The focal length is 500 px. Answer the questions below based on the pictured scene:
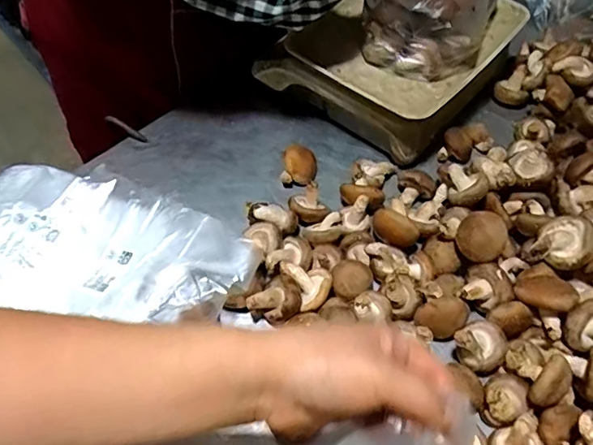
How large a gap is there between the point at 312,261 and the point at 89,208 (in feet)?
0.826

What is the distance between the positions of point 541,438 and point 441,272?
0.175m

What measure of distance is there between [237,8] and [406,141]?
245 millimetres

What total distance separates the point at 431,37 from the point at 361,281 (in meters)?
0.296

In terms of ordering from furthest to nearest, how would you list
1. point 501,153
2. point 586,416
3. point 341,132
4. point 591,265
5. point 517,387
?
point 341,132, point 501,153, point 591,265, point 517,387, point 586,416

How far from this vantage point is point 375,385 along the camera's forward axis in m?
0.249

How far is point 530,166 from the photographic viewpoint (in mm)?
552

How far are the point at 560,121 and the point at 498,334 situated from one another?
0.348 meters

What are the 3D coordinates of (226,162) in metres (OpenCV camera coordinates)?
(-0.089, -0.077, 0.634)

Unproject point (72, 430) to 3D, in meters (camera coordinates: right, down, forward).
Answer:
(-0.111, 0.103, 0.246)

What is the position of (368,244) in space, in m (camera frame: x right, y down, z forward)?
(0.077, 0.023, 0.531)

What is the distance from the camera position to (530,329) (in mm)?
486

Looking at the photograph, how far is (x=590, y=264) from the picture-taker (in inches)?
19.33

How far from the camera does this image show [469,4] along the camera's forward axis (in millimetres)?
542

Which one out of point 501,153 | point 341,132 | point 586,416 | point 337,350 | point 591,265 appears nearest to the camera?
point 337,350

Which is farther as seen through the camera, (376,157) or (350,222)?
(376,157)

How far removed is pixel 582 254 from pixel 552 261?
2.7 centimetres

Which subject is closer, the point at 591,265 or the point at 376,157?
the point at 591,265

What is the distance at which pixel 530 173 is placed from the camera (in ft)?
1.813

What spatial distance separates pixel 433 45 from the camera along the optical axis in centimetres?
56.4

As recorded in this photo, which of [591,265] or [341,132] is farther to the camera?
[341,132]

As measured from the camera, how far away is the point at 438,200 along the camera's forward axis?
590 millimetres

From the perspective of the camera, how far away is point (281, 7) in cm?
50.7
